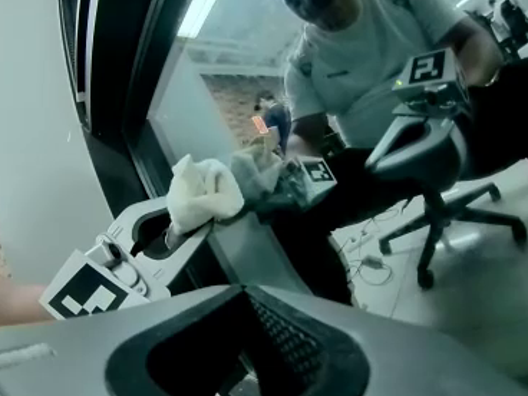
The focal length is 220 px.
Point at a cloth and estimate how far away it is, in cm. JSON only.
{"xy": [201, 190], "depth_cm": 22.3}
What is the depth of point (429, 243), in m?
0.641
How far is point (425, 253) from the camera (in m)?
0.623
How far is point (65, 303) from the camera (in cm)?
13.8
